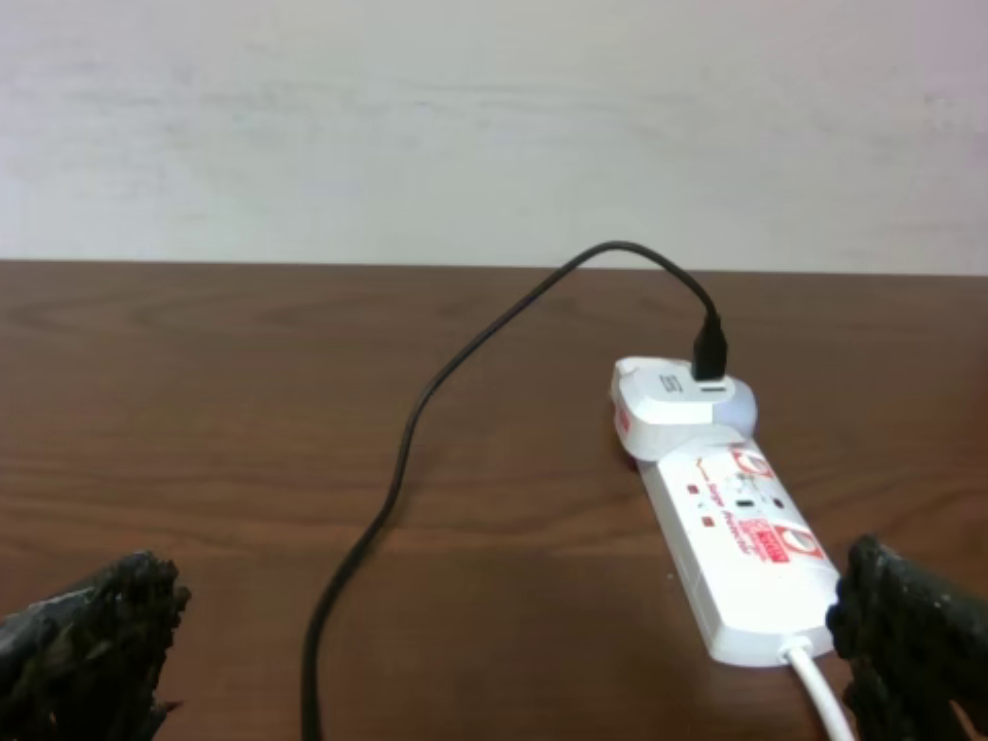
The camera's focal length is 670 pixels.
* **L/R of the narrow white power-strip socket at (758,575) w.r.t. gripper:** right
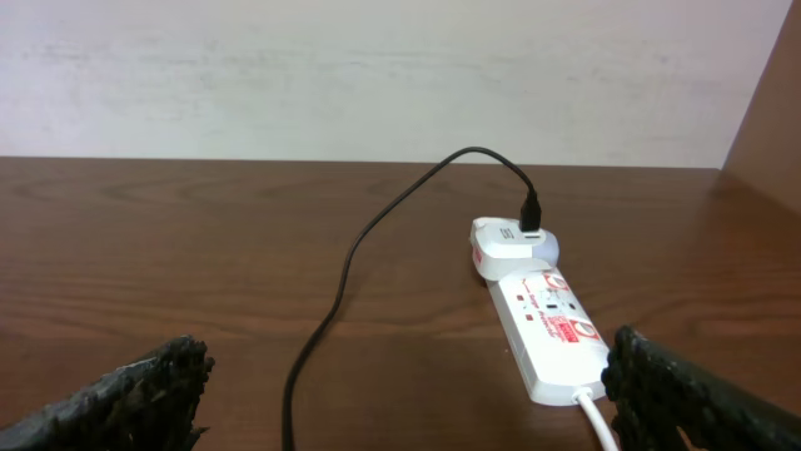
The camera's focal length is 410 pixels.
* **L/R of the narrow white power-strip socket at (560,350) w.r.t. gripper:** right
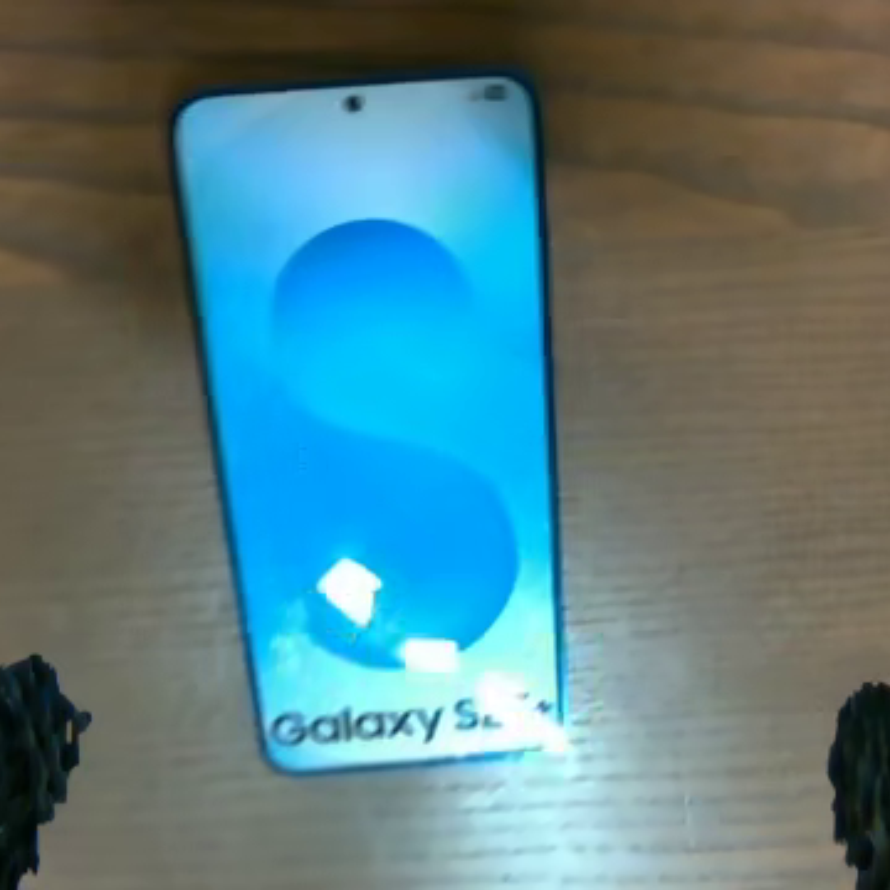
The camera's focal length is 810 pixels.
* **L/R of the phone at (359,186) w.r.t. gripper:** left
